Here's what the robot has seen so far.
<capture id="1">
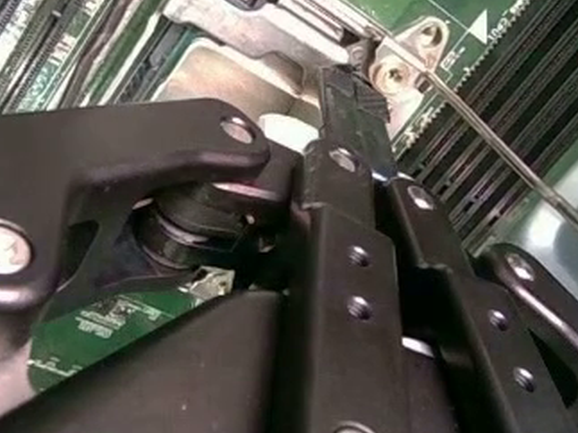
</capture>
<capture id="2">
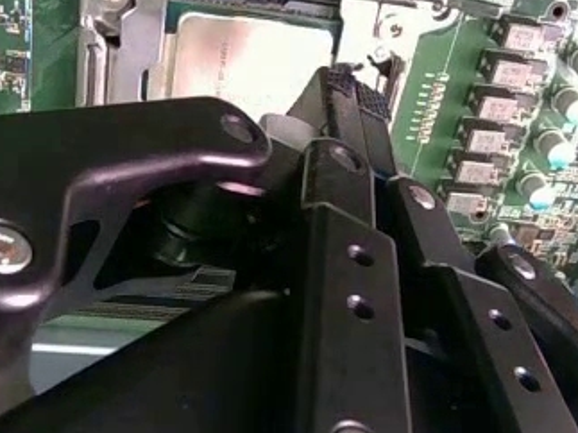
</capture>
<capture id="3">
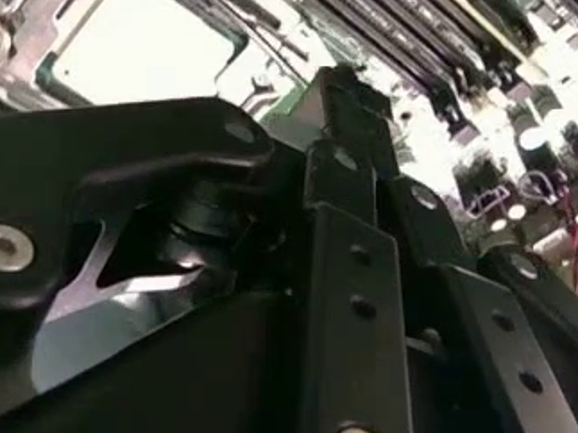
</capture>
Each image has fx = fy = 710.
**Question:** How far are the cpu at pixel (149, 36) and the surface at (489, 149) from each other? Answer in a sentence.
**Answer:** A string stretched from the cpu at pixel (149, 36) to the surface at (489, 149) would measure 11.9 centimeters.

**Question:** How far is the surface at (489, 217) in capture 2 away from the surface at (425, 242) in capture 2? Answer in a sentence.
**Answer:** The surface at (425, 242) in capture 2 lies at a distance from the surface at (489, 217) in capture 2 of about 11.6 centimeters.

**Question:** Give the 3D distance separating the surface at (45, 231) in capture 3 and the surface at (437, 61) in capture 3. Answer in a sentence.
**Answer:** In the real scene, the surface at (45, 231) in capture 3 and the surface at (437, 61) in capture 3 are separated by 15.8 centimeters, point to point.

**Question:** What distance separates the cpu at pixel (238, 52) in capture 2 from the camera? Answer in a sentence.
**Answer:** Looking through the camera, the cpu at pixel (238, 52) in capture 2 is about 17.0 centimeters away.

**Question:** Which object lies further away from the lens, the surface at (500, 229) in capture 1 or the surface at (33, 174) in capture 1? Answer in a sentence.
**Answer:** Seen from the camera, of the surface at (500, 229) in capture 1 and the surface at (33, 174) in capture 1 the further one is the surface at (500, 229) in capture 1.

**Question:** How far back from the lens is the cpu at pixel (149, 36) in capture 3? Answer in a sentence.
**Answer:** Seen from the camera, the cpu at pixel (149, 36) in capture 3 lies at a depth of 19.5 centimeters.

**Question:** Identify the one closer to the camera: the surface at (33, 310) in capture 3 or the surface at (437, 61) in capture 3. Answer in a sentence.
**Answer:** Looking at the surface at (33, 310) in capture 3 and the surface at (437, 61) in capture 3, what sits nearer the lens is the surface at (33, 310) in capture 3.

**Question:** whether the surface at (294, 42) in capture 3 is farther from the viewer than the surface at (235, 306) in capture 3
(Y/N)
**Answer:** Y

